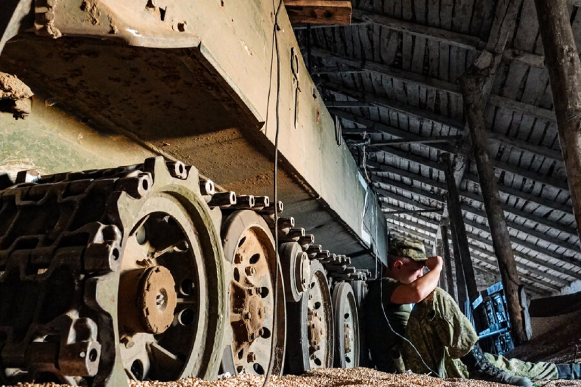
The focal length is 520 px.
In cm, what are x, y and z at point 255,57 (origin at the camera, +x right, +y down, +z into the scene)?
(-21, -79, 296)

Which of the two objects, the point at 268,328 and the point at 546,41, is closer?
the point at 268,328

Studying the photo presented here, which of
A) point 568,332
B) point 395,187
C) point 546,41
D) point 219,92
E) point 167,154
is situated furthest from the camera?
point 395,187

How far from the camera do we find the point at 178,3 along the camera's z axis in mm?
2060

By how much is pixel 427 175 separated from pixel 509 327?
5.88 m

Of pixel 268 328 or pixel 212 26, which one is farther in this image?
pixel 268 328

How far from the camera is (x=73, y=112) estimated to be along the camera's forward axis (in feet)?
7.25

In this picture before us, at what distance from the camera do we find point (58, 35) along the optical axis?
1.48 metres

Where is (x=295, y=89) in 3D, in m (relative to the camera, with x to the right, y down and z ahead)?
(0.04, -0.80, 3.96)

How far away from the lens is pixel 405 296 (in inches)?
204

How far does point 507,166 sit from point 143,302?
10017 millimetres

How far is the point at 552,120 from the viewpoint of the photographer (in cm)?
845

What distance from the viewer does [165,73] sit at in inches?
79.8

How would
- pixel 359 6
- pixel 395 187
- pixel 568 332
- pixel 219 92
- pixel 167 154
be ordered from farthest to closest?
pixel 395 187 → pixel 568 332 → pixel 359 6 → pixel 167 154 → pixel 219 92

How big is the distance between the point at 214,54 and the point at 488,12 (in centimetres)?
617

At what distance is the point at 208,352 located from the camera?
231cm

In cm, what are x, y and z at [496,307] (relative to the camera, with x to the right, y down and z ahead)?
(362, 200, 931)

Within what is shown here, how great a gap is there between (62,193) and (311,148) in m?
2.76

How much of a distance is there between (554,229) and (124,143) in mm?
12554

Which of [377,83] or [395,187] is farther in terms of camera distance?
[395,187]

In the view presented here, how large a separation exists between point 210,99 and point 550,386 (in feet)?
12.9

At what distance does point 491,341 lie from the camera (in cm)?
980

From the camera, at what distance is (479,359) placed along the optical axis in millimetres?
5253
